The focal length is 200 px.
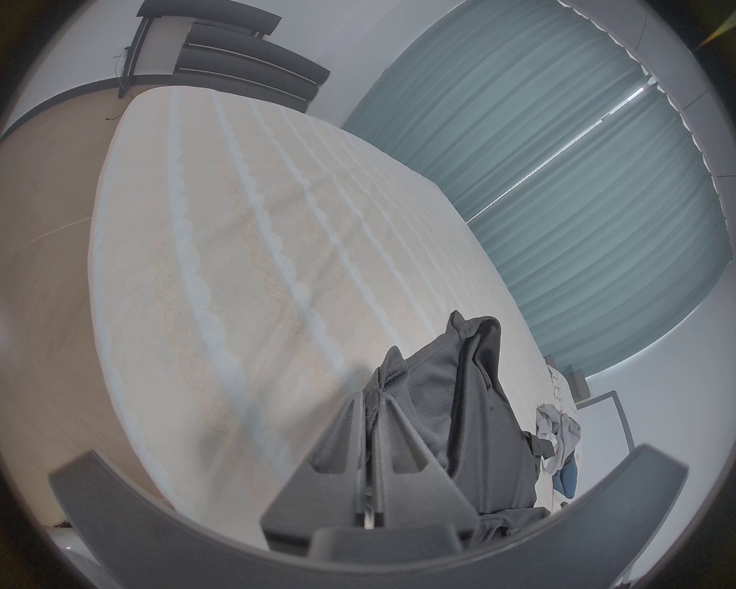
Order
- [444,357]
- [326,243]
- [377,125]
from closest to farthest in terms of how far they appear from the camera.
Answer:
1. [326,243]
2. [444,357]
3. [377,125]

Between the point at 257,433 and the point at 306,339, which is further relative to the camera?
the point at 306,339

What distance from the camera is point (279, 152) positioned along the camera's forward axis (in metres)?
0.24

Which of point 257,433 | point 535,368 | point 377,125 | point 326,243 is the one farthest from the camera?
point 377,125

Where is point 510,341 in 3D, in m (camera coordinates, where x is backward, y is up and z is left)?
(-0.538, -0.153, -0.458)

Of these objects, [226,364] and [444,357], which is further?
[444,357]

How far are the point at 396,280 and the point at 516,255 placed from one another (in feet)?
4.82

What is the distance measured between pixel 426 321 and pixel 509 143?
1.63 meters

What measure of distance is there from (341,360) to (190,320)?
114 mm

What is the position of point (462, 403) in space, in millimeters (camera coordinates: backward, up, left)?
(-205, -131, -115)

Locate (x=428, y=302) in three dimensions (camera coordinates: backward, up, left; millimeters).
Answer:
(-295, -13, -95)

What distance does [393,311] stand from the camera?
0.759 ft

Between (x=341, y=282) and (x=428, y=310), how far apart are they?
0.15 m

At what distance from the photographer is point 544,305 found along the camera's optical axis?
3.930 feet

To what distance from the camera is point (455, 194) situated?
1371mm

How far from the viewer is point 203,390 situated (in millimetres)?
88

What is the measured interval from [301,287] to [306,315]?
0.03 metres

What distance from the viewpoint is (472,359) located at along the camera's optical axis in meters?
0.29

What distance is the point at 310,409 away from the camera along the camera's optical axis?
0.402 feet

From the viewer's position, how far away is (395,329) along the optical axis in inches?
8.56

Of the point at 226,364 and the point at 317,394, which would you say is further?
the point at 317,394

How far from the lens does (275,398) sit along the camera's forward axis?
0.369 ft

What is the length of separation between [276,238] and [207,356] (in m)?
0.12
